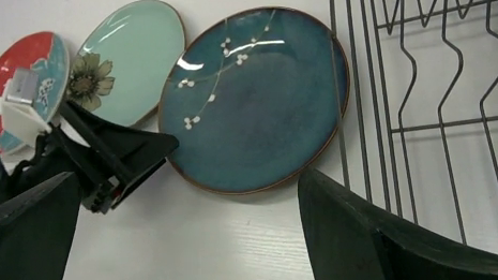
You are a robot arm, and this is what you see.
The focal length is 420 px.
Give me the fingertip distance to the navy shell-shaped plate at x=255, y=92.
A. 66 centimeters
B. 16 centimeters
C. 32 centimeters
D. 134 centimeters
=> C.
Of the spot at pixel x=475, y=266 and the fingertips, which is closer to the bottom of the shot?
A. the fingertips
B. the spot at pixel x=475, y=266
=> B.
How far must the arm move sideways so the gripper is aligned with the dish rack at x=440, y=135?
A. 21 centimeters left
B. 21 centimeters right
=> B.
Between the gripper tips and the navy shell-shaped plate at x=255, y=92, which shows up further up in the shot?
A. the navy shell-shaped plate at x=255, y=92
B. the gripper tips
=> A.
